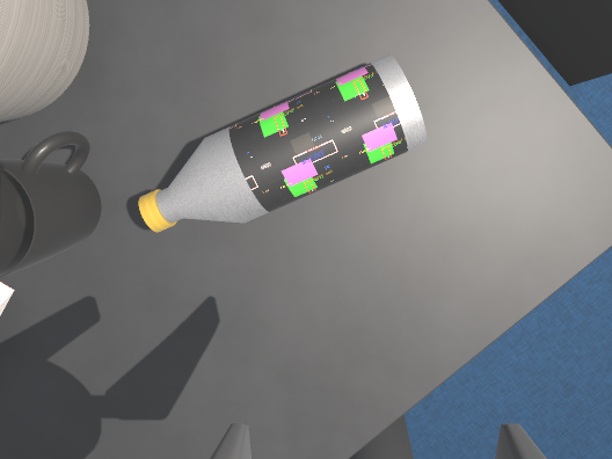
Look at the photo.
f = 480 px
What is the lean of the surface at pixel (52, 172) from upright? 3°
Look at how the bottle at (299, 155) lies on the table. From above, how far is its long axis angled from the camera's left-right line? 24°
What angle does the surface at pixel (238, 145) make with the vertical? 61°
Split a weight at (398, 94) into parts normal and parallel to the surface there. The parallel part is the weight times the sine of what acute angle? 6°
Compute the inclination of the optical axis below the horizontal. 80°
